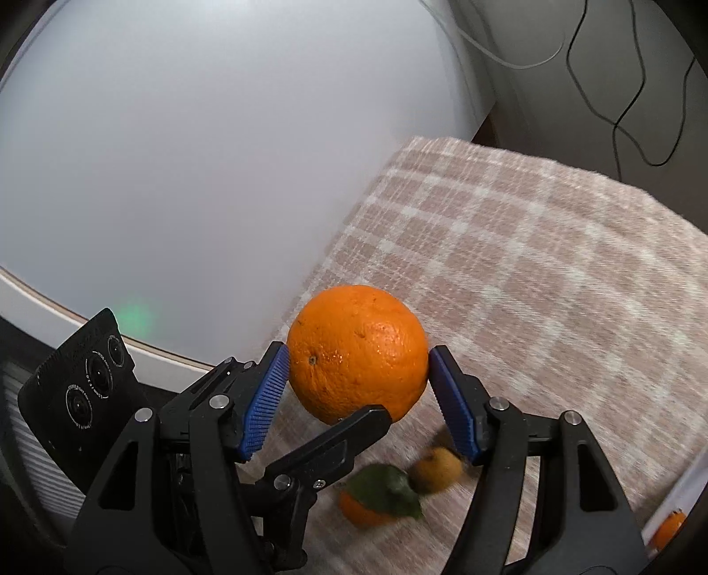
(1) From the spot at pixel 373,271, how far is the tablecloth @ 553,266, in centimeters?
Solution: 14.1 centimeters
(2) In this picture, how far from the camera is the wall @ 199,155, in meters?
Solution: 0.174 meters
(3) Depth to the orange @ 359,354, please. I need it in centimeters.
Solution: 10.0 centimeters
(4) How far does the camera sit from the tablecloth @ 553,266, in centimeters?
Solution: 14.4 centimeters
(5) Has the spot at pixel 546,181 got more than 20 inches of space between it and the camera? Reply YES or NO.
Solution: NO
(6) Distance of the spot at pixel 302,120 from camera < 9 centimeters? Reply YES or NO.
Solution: NO
